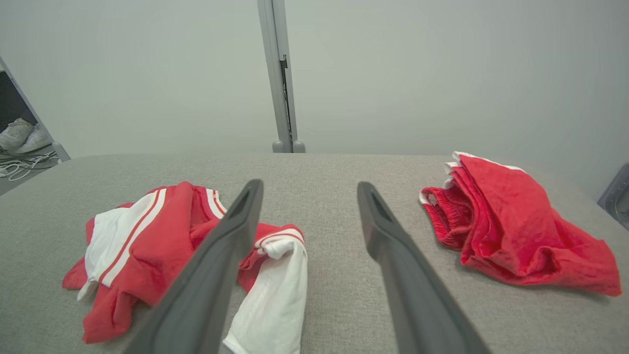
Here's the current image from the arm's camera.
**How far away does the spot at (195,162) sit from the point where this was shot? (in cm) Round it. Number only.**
47

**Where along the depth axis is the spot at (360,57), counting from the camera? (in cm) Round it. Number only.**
61

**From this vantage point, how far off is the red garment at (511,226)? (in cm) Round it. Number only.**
23

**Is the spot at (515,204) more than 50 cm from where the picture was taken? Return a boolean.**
False

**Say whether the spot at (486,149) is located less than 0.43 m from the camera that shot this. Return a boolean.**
False

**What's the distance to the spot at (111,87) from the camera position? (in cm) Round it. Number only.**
78

